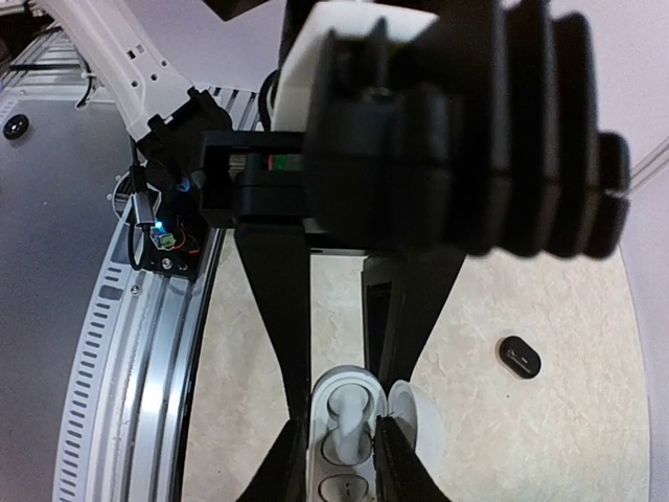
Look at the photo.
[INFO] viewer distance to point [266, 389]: 335 mm
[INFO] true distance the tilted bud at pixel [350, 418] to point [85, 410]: 334 mm
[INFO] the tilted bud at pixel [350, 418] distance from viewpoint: 102 mm
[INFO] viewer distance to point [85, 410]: 277 mm
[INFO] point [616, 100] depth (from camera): 415 mm
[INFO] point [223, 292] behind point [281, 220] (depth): 272 mm
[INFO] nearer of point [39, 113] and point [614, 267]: Point [39, 113]
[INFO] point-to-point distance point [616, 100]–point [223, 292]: 640 mm
